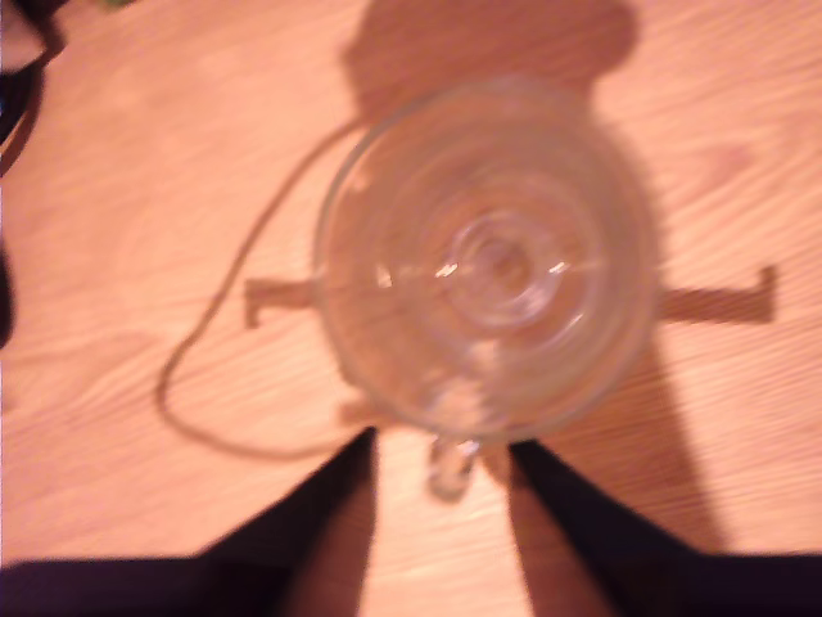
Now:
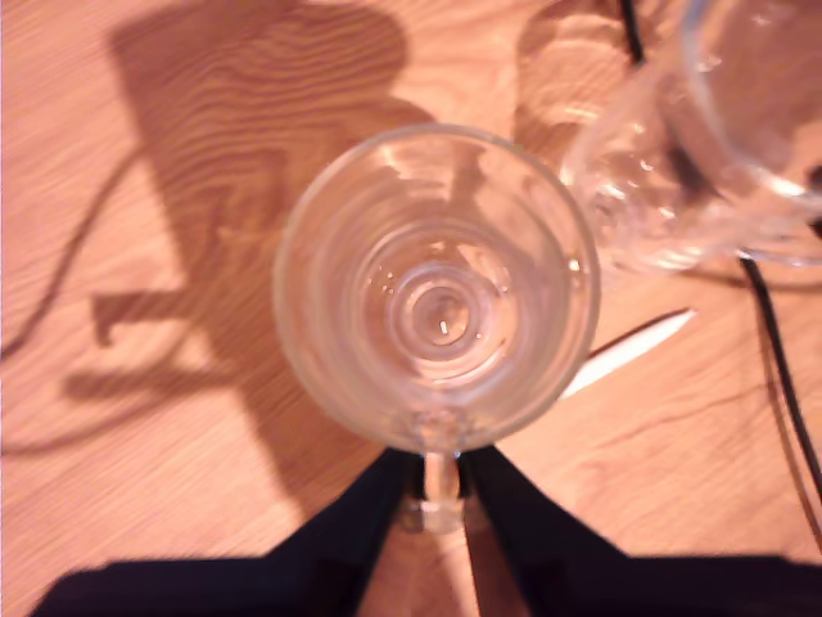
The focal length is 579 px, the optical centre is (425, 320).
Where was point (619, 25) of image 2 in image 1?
out of view
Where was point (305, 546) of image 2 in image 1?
on the gripper
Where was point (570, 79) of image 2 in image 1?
out of view
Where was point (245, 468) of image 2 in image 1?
[760, 411]
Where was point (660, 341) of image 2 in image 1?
out of view
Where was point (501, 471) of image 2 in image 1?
on the gripper
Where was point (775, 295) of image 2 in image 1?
out of view
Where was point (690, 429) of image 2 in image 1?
out of view
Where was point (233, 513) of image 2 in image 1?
[727, 453]
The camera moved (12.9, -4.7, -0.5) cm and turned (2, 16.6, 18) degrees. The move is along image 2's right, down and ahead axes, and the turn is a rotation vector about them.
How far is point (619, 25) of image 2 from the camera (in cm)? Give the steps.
Match in image 1: out of view, so can't triangulate
Depth by eye ≈ 23.7 cm
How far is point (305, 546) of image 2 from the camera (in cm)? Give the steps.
Match in image 1: it moves with the camera, so can't triangulate
Depth by eye ≈ 8.2 cm
